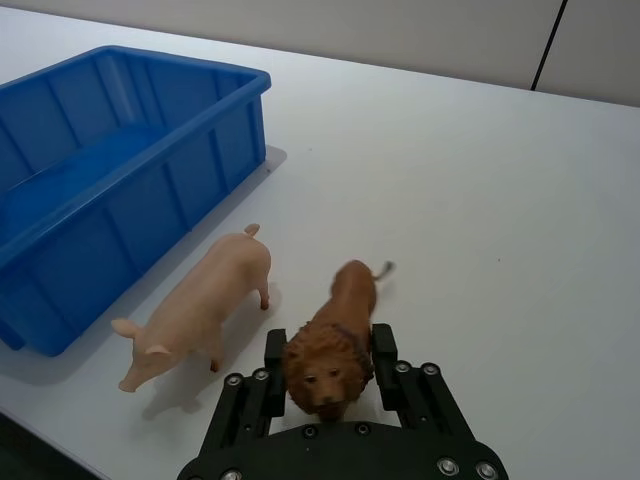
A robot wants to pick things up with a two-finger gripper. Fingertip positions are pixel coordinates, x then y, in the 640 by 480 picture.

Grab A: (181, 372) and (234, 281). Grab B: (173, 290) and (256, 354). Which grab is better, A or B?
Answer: B

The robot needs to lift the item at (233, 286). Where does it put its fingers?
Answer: [[171, 284], [267, 353]]

